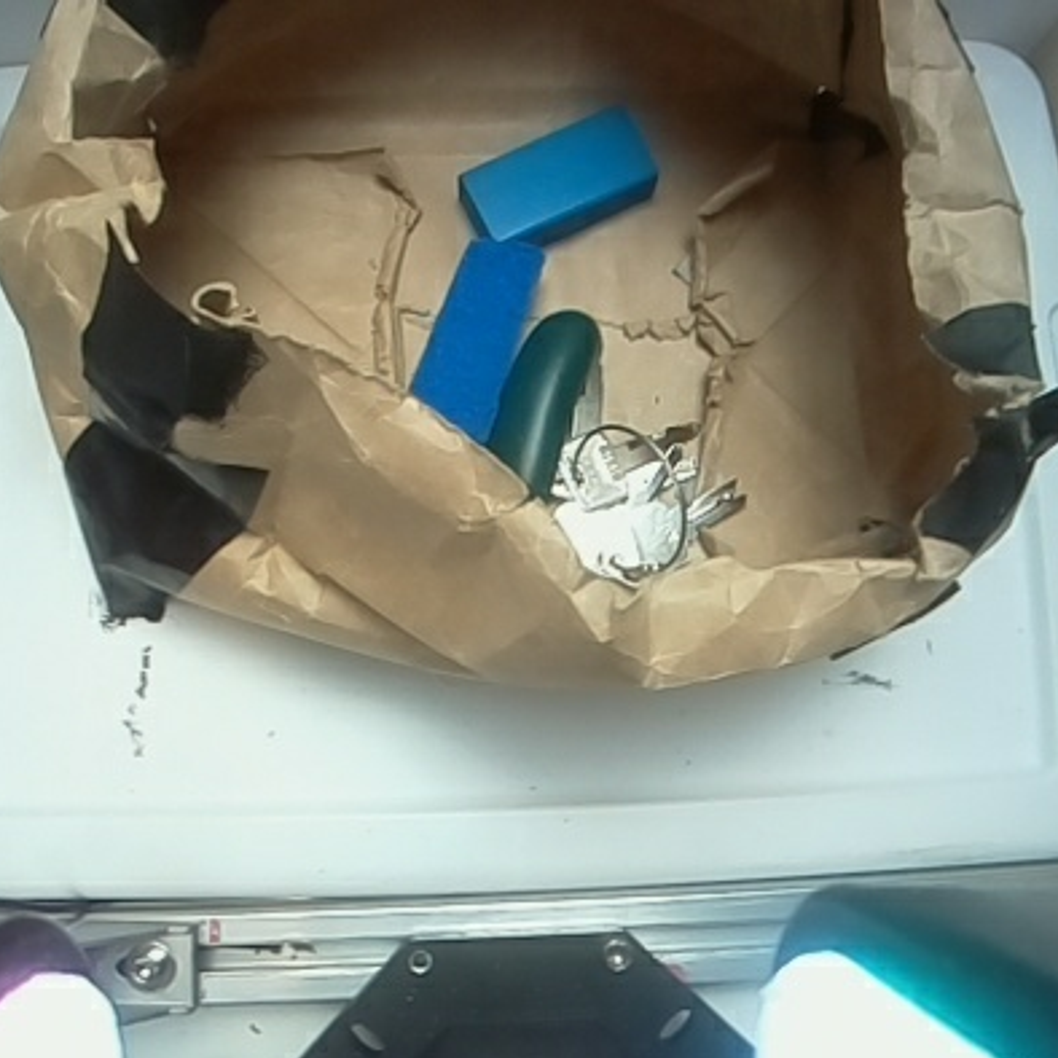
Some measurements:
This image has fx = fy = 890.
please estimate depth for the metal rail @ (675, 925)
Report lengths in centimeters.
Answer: 28.3 cm
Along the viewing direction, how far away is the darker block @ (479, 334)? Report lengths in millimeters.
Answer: 281 mm
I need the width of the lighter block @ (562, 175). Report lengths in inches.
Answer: 1.4 in
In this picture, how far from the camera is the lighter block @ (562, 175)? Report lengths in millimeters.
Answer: 291 mm
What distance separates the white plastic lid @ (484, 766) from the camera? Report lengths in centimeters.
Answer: 28.3 cm
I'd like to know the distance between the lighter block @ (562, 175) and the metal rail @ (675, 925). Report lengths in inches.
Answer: 9.8 in
